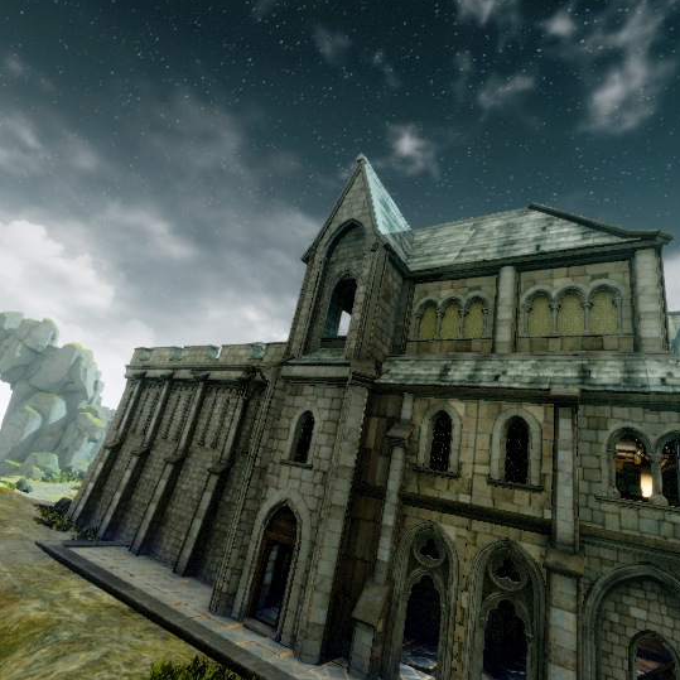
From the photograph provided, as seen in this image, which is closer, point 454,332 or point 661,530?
point 661,530

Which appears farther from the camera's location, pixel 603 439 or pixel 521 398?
pixel 521 398

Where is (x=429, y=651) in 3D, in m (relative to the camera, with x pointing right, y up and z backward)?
(3.01, -10.44, -13.54)

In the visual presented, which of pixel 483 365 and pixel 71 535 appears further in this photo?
pixel 71 535

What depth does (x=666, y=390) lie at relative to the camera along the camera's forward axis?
33.4 ft

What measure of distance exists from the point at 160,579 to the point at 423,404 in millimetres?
12452

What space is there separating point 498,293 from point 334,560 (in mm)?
10906

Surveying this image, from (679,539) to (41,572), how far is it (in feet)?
64.3

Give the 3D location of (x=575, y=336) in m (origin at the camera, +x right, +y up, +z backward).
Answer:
(7.84, 0.12, -13.36)

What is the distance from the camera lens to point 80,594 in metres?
13.3

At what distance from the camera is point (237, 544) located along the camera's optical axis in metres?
14.2

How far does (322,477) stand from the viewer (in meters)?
13.8

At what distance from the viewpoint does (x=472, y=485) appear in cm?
1202

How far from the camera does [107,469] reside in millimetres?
23745

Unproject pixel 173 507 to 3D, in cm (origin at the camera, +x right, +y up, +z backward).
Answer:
(-813, -822, -1983)

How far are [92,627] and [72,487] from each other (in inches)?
1507

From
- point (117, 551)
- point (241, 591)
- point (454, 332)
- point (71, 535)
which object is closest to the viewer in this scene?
point (241, 591)

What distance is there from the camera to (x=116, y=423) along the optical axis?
84.7 ft

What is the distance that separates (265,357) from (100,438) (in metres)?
58.1

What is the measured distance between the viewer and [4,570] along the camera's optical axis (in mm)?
13875

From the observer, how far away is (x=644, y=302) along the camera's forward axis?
12.5 meters

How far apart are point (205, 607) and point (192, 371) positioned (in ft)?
41.2

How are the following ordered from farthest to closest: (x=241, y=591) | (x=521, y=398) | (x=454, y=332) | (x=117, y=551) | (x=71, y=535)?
(x=454, y=332)
(x=71, y=535)
(x=117, y=551)
(x=241, y=591)
(x=521, y=398)
